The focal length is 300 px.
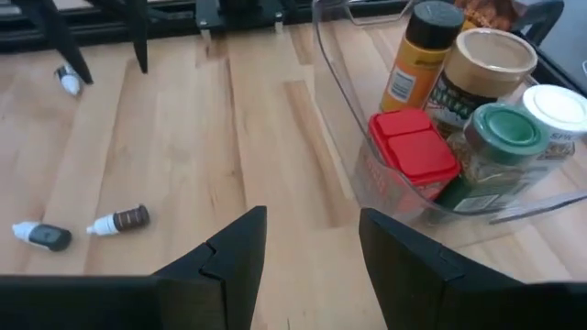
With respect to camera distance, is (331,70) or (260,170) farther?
(331,70)

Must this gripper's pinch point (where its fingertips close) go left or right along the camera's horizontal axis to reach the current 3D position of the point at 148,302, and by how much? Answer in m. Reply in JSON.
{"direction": "left", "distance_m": 0.027}

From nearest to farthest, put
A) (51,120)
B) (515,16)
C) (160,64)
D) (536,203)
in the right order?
(515,16) → (536,203) → (51,120) → (160,64)

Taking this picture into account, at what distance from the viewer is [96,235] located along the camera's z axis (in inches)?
10.26

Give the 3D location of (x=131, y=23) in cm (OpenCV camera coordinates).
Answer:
(-11.4, -10.3, 21.2)

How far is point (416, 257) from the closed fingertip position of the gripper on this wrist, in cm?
4.6

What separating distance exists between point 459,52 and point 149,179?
0.295 metres

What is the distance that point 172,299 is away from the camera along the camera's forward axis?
0.132 feet

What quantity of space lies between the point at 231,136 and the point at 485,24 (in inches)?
10.32

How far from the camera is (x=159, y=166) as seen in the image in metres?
0.303

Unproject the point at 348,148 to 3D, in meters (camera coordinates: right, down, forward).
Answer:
(0.061, -0.019, 0.313)

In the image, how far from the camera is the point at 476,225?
0.871 ft

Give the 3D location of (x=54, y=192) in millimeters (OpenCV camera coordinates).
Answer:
(-229, 24, 286)

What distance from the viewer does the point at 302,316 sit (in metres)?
0.224

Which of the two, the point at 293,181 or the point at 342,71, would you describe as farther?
the point at 342,71

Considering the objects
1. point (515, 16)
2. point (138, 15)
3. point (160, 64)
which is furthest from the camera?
point (160, 64)

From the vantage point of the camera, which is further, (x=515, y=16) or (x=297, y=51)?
(x=297, y=51)

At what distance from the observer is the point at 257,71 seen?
0.389 metres

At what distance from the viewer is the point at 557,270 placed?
0.243 metres

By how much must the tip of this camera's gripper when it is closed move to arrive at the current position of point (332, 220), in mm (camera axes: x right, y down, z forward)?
(27, 30, 159)

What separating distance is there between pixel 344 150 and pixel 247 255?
247mm

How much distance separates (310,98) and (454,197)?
20.1 cm

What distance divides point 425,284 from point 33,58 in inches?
21.34

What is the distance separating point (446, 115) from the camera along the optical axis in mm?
256

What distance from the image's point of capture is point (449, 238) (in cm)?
25.8

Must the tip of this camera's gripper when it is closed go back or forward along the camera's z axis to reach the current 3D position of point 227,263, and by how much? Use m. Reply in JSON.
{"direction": "back", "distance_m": 0.045}

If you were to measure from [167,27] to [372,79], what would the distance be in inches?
11.73
